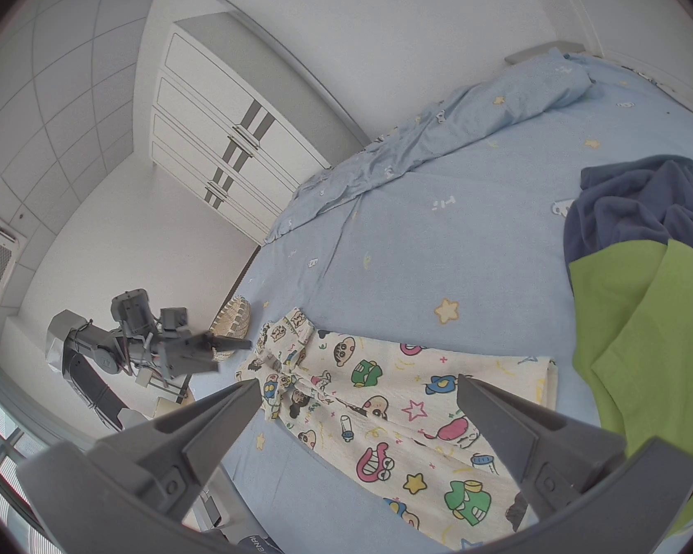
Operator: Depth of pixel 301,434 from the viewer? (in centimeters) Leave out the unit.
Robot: 28.4
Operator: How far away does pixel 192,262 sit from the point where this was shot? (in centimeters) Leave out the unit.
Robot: 260.6
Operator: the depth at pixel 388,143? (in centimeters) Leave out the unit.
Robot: 67.7
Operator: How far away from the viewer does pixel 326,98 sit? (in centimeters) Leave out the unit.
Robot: 131.1
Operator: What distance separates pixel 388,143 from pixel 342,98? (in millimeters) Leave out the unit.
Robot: 1075
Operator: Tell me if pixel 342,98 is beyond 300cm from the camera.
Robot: no
